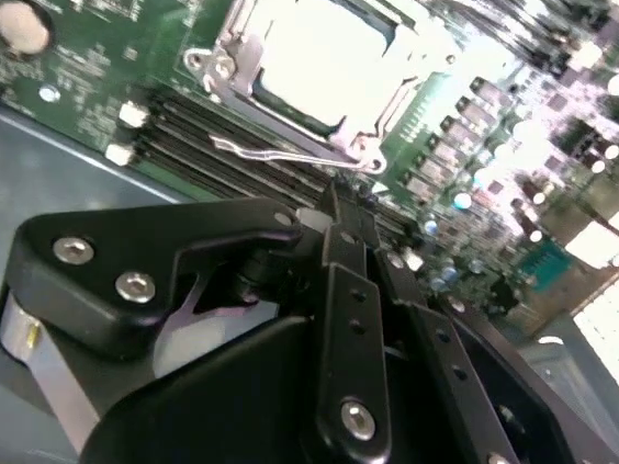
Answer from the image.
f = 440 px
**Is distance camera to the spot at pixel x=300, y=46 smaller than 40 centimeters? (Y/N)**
Y.

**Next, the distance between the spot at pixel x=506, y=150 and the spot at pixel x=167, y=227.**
About 16.5 centimeters apart.

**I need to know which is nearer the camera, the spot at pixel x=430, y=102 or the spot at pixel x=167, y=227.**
Looks like the spot at pixel x=167, y=227.

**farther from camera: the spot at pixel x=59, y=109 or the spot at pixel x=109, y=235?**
That would be the spot at pixel x=59, y=109.

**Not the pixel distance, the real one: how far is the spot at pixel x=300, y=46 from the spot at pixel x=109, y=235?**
approx 12.8 centimeters

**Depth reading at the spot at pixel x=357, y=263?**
Depth: 10.9 centimeters.

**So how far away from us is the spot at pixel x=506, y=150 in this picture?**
It's 19.7 centimeters away.

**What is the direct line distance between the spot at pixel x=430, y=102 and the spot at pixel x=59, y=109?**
Somewhere around 17.0 centimeters.

